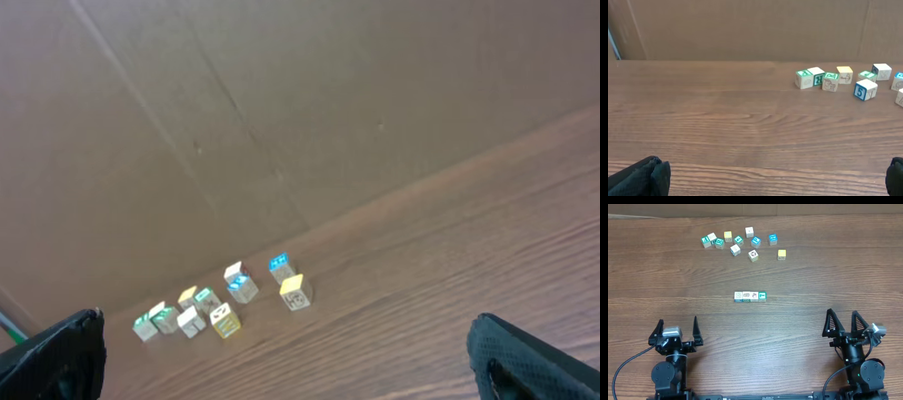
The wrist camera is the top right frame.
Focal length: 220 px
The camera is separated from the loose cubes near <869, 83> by 0.427 m.
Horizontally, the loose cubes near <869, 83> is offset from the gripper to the right.
